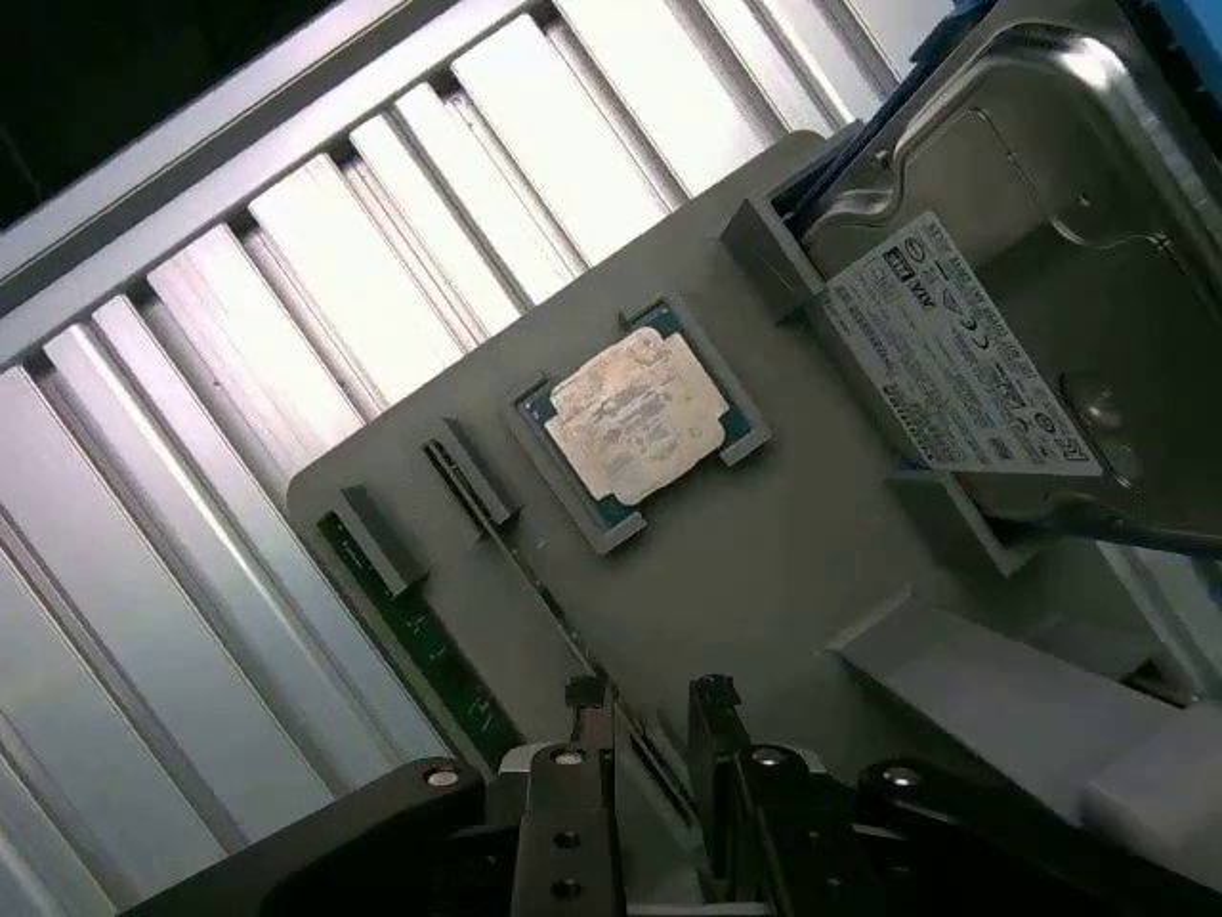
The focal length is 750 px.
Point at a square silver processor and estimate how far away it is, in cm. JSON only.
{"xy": [634, 425], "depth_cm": 22.4}
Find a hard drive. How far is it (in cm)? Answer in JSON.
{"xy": [1016, 249], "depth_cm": 12.8}
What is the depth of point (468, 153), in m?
0.24
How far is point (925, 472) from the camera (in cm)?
21.7
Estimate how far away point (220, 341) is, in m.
0.24
